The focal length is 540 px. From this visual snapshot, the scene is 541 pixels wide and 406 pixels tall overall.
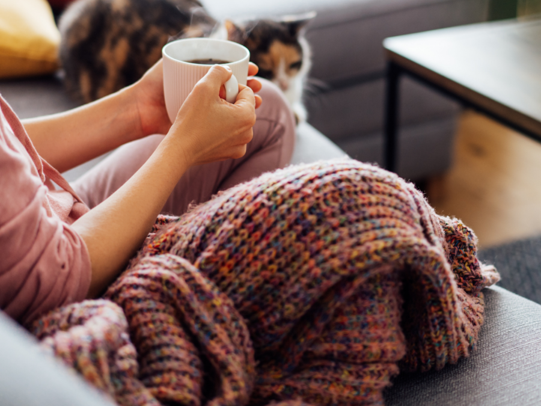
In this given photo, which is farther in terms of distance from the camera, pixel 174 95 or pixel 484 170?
pixel 484 170

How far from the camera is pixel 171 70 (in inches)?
24.1

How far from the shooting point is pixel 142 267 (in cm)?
46

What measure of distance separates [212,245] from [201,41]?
314mm

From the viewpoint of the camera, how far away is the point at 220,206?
0.47 meters

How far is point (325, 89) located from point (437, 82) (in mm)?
465

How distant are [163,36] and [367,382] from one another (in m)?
1.07

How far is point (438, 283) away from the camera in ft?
1.53

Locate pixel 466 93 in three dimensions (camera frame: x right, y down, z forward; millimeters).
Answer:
(417, -233, 1166)

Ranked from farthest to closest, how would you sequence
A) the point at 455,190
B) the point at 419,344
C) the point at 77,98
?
the point at 455,190, the point at 77,98, the point at 419,344

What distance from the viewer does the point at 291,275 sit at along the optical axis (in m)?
0.43

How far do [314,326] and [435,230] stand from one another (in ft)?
0.53

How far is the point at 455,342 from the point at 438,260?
4.5 inches

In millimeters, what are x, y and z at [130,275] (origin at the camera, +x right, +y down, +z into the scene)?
(-119, 62, 461)

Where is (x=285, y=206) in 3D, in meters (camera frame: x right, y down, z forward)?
(0.01, 0.00, 0.44)

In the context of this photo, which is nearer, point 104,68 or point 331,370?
point 331,370

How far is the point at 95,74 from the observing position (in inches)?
52.8

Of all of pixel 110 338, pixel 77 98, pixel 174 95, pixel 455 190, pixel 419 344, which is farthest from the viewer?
pixel 455 190

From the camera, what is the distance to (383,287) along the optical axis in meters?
0.45

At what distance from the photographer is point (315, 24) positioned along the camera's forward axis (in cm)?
153

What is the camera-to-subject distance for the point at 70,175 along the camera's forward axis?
39.3 inches

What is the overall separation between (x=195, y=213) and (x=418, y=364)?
266mm

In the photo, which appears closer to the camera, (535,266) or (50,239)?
(50,239)
